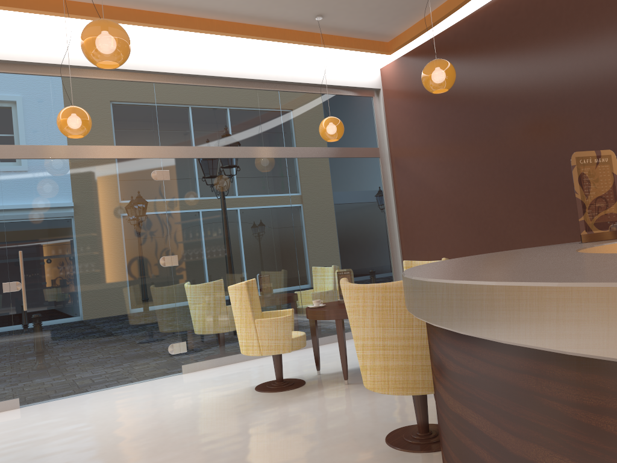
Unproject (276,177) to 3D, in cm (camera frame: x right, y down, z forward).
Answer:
(-42, -70, 694)

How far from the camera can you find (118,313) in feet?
19.1

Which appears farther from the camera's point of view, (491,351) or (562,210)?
(562,210)

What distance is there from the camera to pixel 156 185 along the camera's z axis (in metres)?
6.17

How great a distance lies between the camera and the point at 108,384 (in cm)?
571

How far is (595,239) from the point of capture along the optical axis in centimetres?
241

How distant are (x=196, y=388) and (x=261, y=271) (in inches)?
72.2

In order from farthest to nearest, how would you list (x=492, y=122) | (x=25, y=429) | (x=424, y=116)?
1. (x=424, y=116)
2. (x=492, y=122)
3. (x=25, y=429)

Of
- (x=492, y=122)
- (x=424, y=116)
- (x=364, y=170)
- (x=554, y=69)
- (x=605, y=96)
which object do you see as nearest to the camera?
(x=605, y=96)

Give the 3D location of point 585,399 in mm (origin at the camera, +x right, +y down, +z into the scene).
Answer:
(404, 245, 779)

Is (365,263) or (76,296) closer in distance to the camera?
(76,296)

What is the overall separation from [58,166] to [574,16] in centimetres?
537

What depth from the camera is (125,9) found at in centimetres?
565

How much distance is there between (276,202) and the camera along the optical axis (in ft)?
22.7

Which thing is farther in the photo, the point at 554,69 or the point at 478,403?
the point at 554,69

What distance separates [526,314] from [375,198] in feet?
22.8

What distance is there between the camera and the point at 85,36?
3218 mm

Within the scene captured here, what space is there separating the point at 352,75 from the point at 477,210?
2691 millimetres

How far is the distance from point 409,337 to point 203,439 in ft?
5.61

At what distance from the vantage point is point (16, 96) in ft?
18.2

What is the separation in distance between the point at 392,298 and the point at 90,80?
4612mm

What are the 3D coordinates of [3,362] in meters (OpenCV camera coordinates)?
(-3.00, 1.29, 5.26)

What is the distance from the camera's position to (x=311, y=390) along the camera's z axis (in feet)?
15.5
